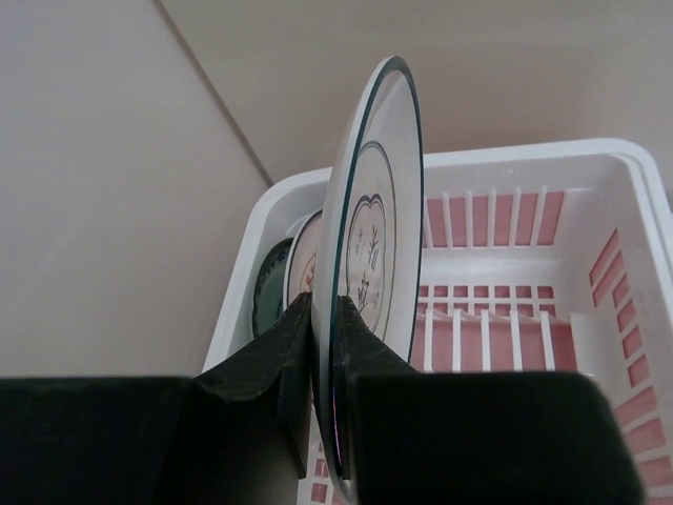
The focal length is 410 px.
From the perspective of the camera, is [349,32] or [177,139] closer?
[349,32]

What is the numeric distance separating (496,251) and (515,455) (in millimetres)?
411

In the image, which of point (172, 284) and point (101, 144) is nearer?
point (101, 144)

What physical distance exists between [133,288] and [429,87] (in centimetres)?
33.2

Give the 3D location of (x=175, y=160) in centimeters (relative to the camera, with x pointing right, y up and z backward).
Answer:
(-16.8, 10.0, -41.8)

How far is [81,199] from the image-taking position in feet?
1.070

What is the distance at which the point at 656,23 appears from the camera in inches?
11.21

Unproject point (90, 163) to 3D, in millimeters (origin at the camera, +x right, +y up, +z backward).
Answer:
(-202, 77, -331)

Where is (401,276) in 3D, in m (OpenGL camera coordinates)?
(0.036, -0.010, -0.238)

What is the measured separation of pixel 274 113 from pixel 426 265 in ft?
0.776

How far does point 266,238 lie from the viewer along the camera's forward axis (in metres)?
0.355

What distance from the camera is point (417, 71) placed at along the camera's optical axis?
0.364 m

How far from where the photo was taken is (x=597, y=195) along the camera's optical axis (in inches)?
12.83

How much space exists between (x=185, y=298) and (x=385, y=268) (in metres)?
0.303

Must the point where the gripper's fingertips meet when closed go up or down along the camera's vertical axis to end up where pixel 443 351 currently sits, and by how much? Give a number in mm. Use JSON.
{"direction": "down", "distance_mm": 71}

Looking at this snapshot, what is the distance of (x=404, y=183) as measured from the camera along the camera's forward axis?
0.227 meters

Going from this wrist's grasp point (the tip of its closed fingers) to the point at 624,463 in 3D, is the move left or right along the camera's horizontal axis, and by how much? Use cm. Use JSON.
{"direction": "right", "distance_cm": 2.7}

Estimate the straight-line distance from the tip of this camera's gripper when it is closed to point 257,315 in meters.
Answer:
0.175

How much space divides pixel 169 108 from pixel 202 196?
0.320 ft

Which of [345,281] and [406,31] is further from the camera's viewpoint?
[406,31]

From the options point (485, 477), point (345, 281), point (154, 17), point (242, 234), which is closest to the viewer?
point (485, 477)

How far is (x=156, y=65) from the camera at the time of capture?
382mm

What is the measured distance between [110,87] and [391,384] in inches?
15.60

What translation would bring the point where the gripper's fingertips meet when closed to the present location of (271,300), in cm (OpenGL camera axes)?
(-4.7, -1.6, -17.0)

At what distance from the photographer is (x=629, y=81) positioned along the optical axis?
0.324 metres

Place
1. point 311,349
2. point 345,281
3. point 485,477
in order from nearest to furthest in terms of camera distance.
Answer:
1. point 485,477
2. point 311,349
3. point 345,281

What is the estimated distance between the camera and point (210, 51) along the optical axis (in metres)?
0.402
